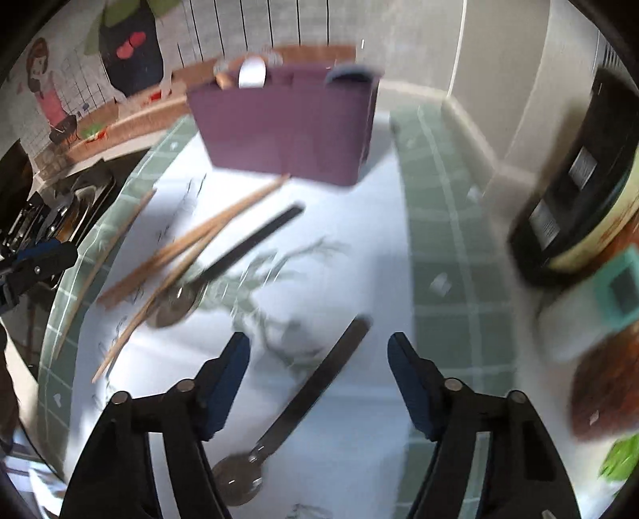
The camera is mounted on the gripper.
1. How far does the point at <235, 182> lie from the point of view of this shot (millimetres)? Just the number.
245
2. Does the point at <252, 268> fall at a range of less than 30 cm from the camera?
Yep
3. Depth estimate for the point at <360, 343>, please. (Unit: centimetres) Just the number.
15.7
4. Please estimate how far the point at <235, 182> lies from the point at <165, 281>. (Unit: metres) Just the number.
0.128
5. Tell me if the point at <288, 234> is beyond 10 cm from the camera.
Yep
